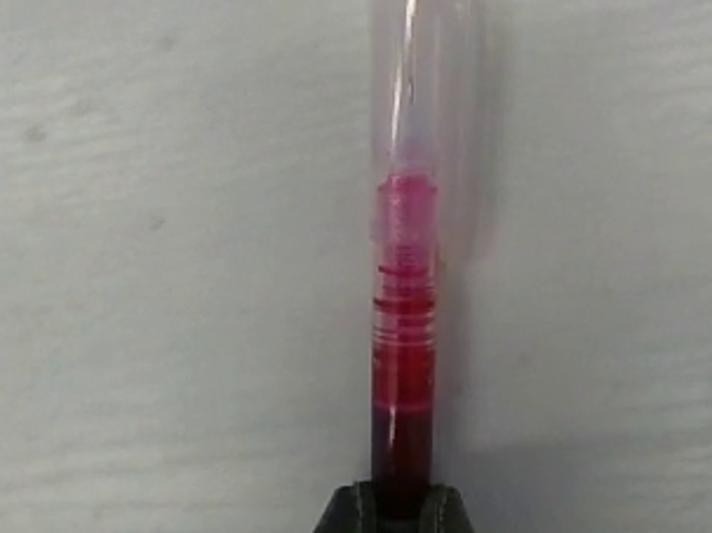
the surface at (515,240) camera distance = 14 cm.
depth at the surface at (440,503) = 13 cm.
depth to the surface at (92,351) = 15 cm.
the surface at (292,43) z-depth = 14 cm.
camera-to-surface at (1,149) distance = 15 cm.
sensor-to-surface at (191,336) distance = 15 cm.
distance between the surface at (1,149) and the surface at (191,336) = 4 cm.
